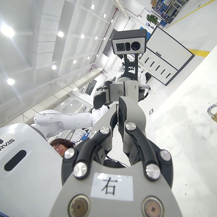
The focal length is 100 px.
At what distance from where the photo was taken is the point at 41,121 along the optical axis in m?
0.49

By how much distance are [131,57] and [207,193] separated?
0.34 m

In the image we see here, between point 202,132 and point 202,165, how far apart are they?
8.7 cm

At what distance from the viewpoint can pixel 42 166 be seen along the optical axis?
33.9 centimetres

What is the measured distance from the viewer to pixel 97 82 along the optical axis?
5.68 metres

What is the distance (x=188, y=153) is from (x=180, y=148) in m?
0.03

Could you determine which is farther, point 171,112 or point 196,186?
point 171,112

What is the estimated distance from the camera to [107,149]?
94mm

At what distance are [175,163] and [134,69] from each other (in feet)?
1.00

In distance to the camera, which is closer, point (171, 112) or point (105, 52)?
point (171, 112)

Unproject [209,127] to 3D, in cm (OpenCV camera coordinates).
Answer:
(26.7, 5.2, 23.7)

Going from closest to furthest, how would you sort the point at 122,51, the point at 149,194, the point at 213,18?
the point at 149,194 → the point at 122,51 → the point at 213,18

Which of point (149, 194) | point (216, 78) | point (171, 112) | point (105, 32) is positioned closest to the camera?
point (149, 194)

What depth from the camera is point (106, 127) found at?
93 millimetres

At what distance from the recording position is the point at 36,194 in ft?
0.95

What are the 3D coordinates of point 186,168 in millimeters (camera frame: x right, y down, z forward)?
(207, 160, 246)

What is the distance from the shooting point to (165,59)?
1737 mm

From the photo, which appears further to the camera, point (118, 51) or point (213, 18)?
point (213, 18)

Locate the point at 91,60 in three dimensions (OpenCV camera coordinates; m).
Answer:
(-0.950, -2.871, 5.741)

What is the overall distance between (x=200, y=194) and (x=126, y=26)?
22.284 feet

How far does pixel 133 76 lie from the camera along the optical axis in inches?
10.23

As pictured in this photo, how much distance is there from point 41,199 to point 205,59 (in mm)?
774

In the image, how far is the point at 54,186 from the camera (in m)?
0.33
